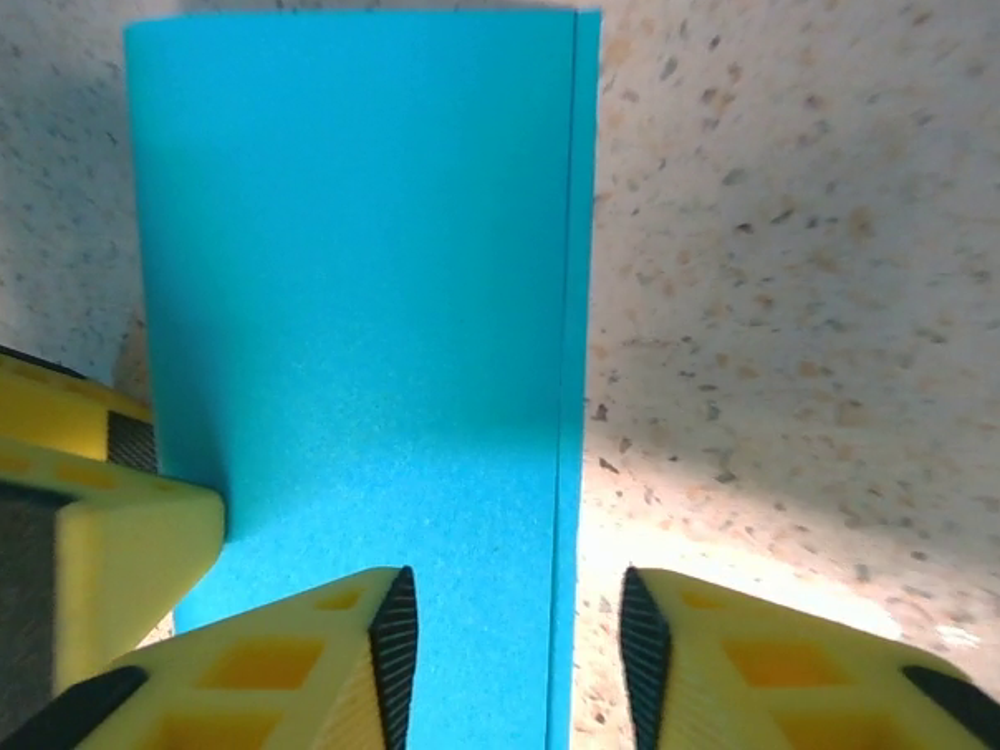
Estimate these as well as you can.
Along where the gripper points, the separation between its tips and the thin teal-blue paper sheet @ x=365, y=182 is 5.5 cm.
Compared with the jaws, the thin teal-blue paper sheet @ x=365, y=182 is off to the left.
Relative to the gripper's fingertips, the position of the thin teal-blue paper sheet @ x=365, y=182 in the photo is higher.
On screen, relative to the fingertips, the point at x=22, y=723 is lower.
